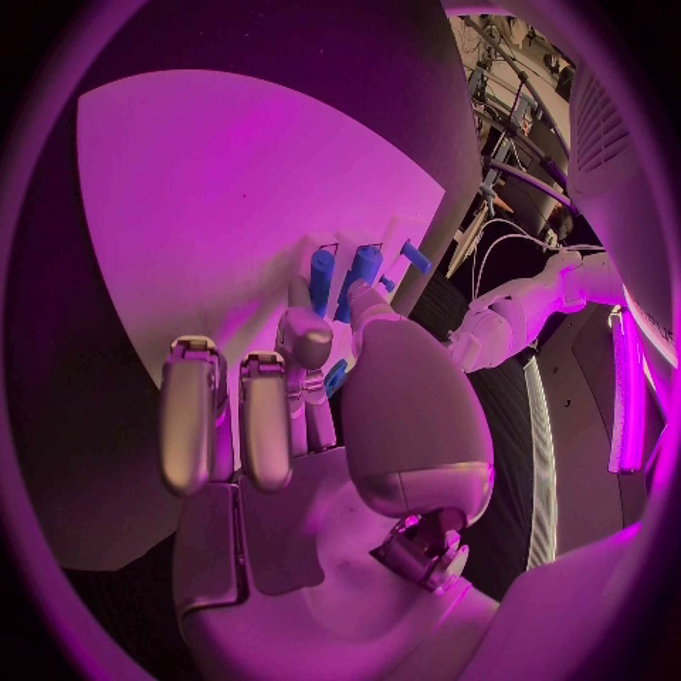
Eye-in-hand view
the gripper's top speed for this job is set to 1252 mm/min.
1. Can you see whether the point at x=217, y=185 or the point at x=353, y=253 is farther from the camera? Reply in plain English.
I'd go with the point at x=353, y=253.
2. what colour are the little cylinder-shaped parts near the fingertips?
they're blue.
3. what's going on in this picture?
a robot hand is reaching toward a few small parts on a flat surface, all lit in purple-pink light.
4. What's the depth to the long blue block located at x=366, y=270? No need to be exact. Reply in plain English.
I'd say 144 millimeters.
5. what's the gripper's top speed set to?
it's set to 1252 mm/min.
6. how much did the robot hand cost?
can't tell from the photo.
